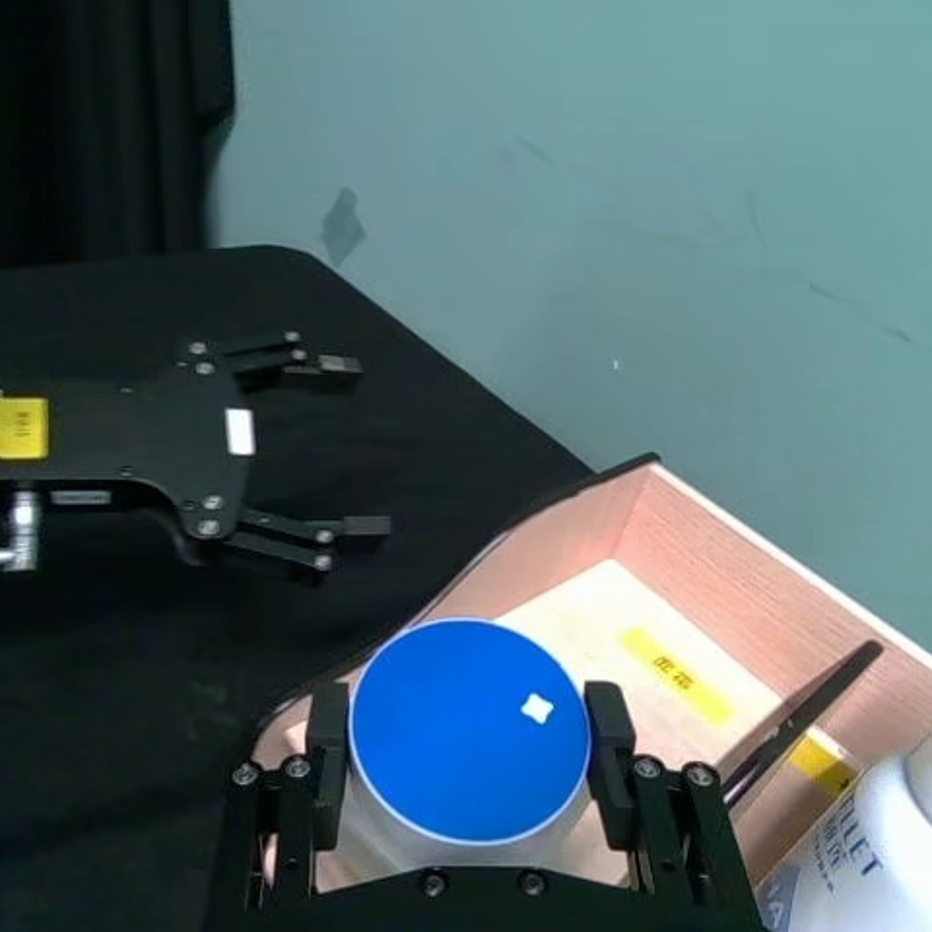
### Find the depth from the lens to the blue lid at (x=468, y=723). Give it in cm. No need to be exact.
That's 15 cm.

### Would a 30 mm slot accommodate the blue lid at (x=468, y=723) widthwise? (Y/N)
N

